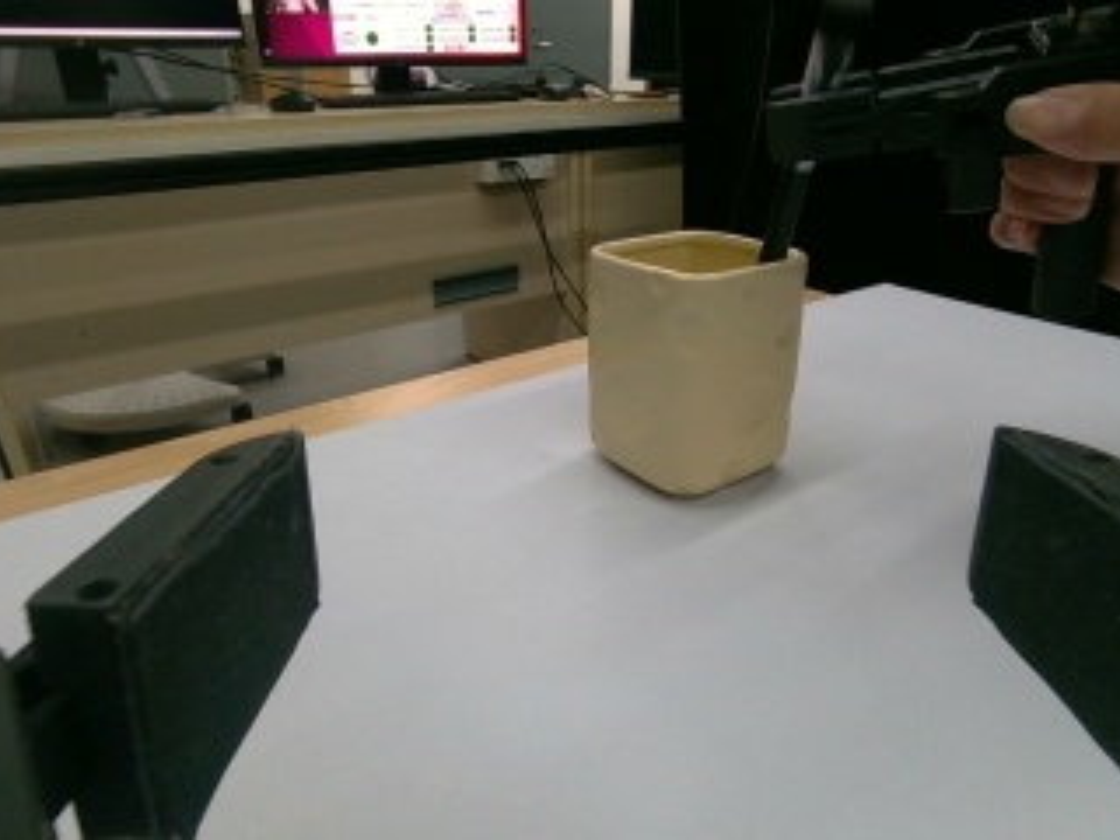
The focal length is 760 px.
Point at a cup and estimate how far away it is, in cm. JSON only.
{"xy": [698, 306], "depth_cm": 31.6}
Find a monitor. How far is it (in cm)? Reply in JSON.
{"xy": [393, 36], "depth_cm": 170.6}
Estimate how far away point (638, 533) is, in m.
0.338
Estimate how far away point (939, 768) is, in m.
0.222
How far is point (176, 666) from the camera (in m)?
0.068
